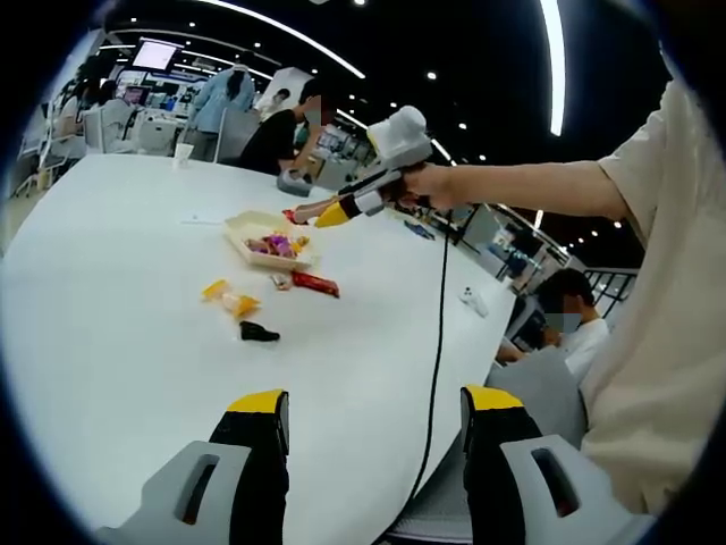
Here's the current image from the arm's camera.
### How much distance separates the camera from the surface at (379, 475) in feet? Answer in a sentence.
The depth of the surface at (379, 475) is 0.6 ft.

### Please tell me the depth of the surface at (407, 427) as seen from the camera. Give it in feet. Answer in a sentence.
The depth of the surface at (407, 427) is 0.9 ft.

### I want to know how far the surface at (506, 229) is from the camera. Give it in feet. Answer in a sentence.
The surface at (506, 229) is at a depth of 14.8 ft.

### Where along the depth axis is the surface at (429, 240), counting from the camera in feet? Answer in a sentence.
From the lens, the surface at (429, 240) is about 5.0 ft away.

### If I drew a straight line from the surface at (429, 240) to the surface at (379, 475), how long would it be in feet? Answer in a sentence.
The estimated distance from the surface at (379, 475) to the surface at (429, 240) is 4.8 ft.

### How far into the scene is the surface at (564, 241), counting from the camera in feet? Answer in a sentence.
The camera is separated from the surface at (564, 241) by 14.6 ft.

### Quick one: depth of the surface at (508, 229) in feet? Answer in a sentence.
The camera is separated from the surface at (508, 229) by 15.0 ft.

